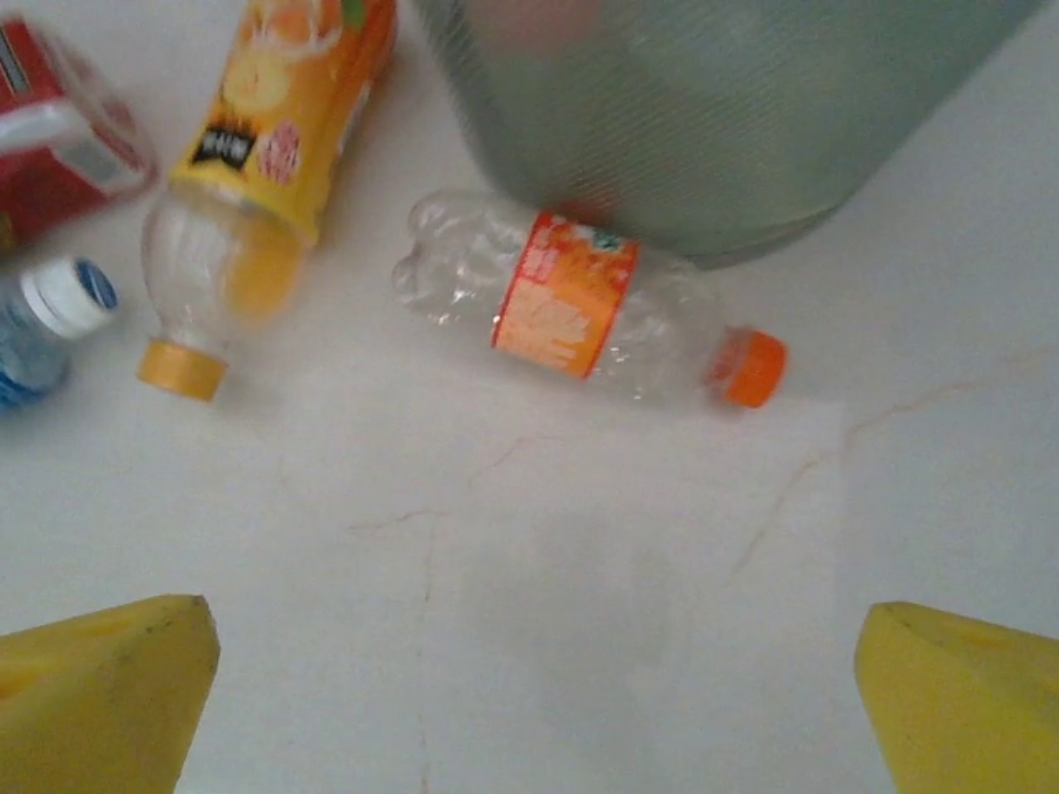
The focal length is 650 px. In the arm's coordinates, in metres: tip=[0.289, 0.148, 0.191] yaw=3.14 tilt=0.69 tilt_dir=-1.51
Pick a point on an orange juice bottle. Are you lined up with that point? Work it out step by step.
Orange juice bottle: at (234, 227)
Where the gripper would land, going straight down: (554, 574)
Offset right in the image ≈ -0.124 m
Offset up in the image ≈ 0.133 m
Image right, in the arm's axes = (cos(yaw), sin(yaw)) = (cos(3.14), sin(3.14)) = (-1.000, 0.002)
Image up, in the arm's axes = (-sin(yaw), cos(yaw)) = (-0.002, -1.000)
Move = offset right × image right + offset up × image up = -0.124 × (-1.000, 0.002) + 0.133 × (-0.002, -1.000) = (0.124, -0.133) m
New position = tip + move = (0.289, 0.148) + (0.124, -0.133) = (0.413, 0.015) m
Length of the move = √(0.124² + (-0.133)²) = 0.182 m
Lined up (within 0.02 m)? 0.182 ≥ 0.02, so no
